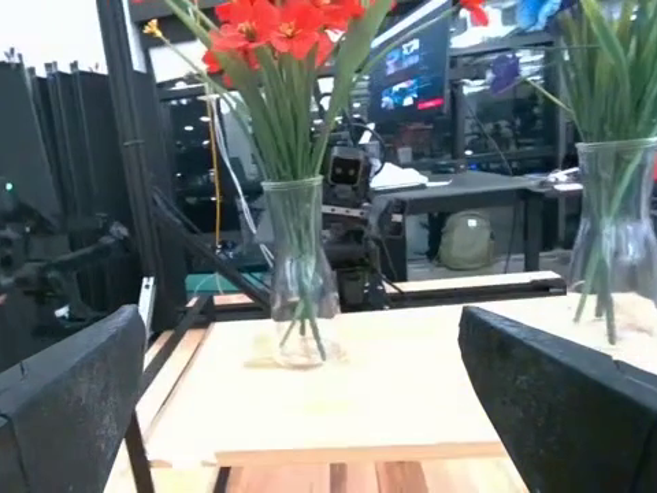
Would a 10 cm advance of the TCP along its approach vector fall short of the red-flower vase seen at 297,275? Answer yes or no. Yes.
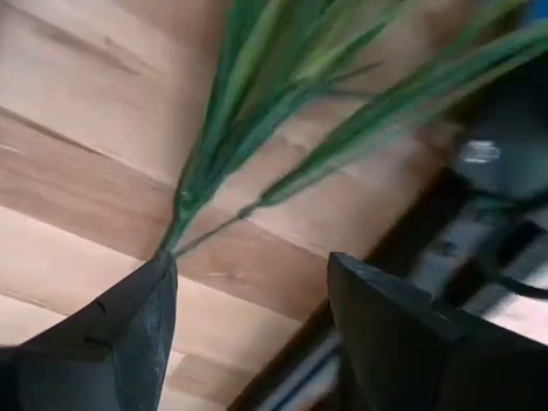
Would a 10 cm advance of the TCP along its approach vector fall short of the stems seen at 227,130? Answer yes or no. No.
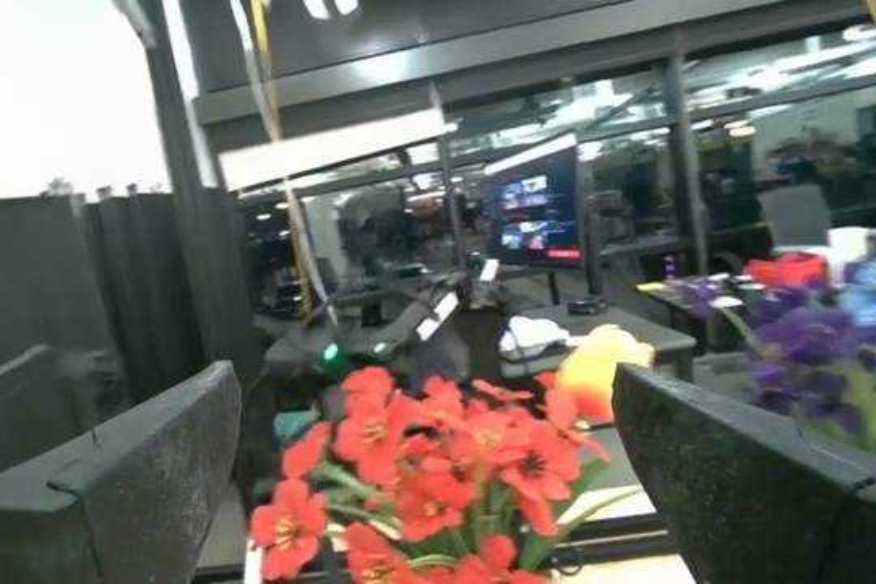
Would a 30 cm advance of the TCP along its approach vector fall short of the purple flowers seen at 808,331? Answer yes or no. No.
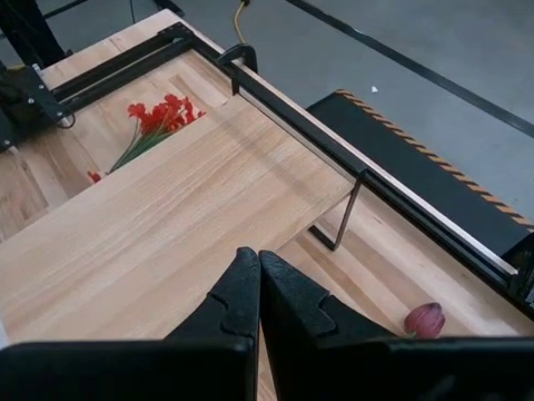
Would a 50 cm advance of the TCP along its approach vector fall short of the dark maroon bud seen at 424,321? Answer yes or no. No.
